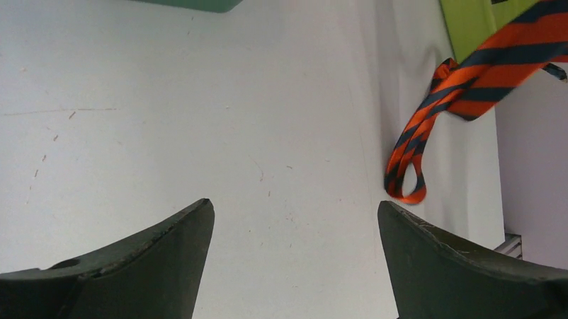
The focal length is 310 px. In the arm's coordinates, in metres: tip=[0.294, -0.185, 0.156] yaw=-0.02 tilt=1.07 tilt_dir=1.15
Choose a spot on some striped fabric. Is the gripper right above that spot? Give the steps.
Striped fabric: at (549, 35)
Spot straight below the gripper: (196, 198)
Error right in the image: about 0.264 m
Error up in the image: about 0.152 m
Image right, in the arm's axes = (cos(yaw), sin(yaw)) = (cos(-0.02), sin(-0.02)) = (1.000, -0.020)
Image up, in the arm's axes = (-sin(yaw), cos(yaw)) = (0.020, 1.000)
Move = error right * image right + error up * image up = 0.264 * (1.000, -0.020) + 0.152 * (0.020, 1.000) = (0.267, 0.147) m
New position = tip + move = (0.294, -0.185) + (0.267, 0.147) = (0.561, -0.038) m
Distance to move = sqrt(0.267^2 + 0.147^2) = 0.305 m
Lined up (within 0.02 m)? 0.305 >= 0.02, so no
